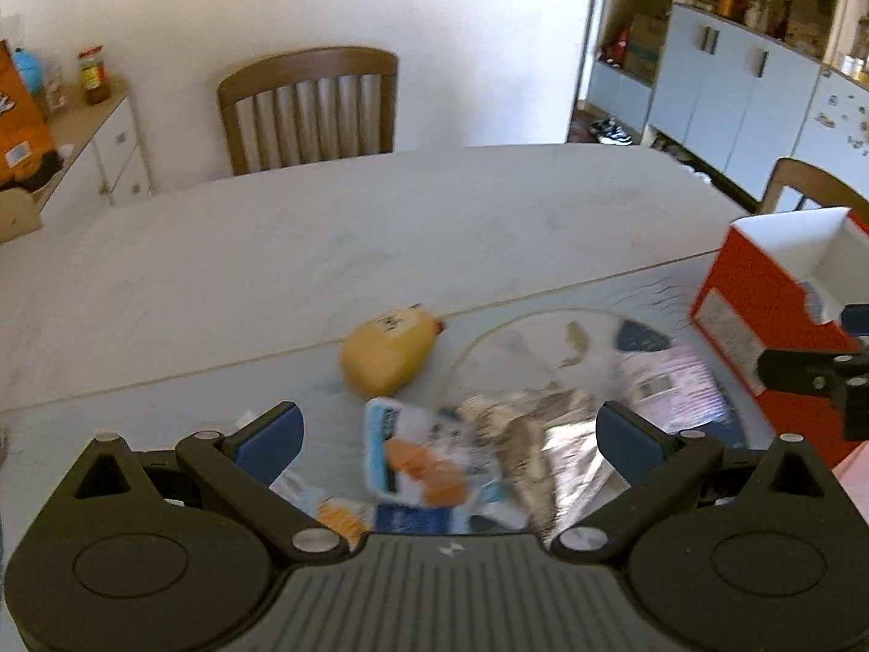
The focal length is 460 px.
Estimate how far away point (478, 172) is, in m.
0.568
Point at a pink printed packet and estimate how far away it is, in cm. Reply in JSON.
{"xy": [680, 385], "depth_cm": 28.1}
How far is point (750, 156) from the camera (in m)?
1.865
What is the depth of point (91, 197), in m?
0.633
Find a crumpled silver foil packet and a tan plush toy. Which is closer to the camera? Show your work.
Crumpled silver foil packet: pixel (540, 439), depth: about 24.9 cm
Tan plush toy: pixel (388, 350), depth: about 29.3 cm
Depths: 24.9 < 29.3
Closer to the camera: crumpled silver foil packet
